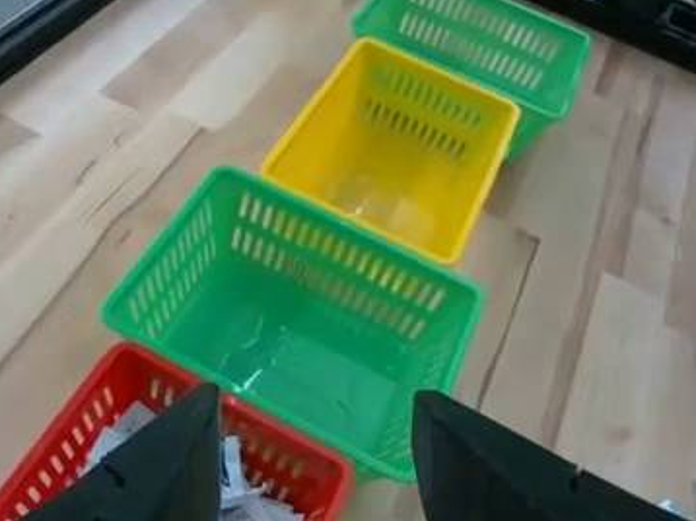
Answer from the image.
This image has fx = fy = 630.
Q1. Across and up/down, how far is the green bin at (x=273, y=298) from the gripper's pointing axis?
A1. Move 8 millimeters left and 62 millimeters down.

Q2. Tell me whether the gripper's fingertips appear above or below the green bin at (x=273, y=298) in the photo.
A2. The gripper's fingertips appear below the green bin at (x=273, y=298) in the photo.

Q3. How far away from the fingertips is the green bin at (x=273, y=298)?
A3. The gap is 248 millimeters.

